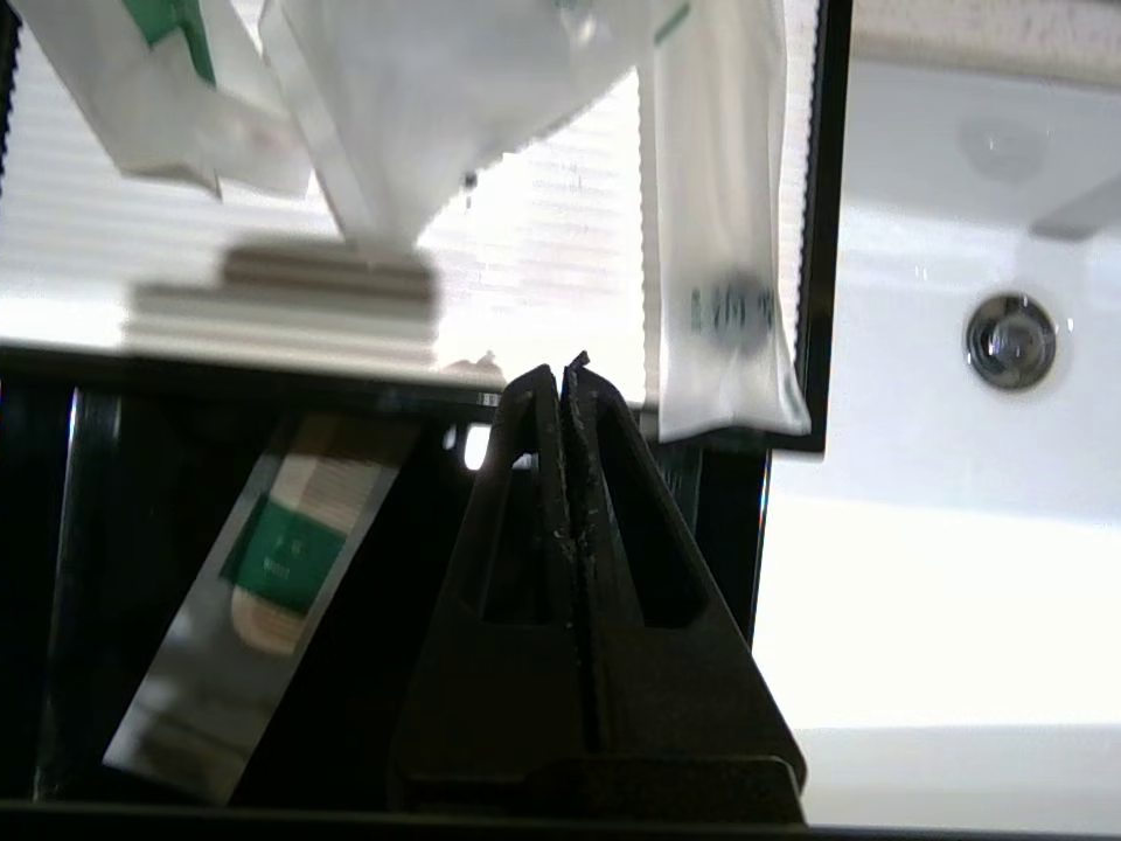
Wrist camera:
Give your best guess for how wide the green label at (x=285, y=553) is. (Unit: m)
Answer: Something like 0.027 m.
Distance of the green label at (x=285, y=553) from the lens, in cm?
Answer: That's 22.3 cm.
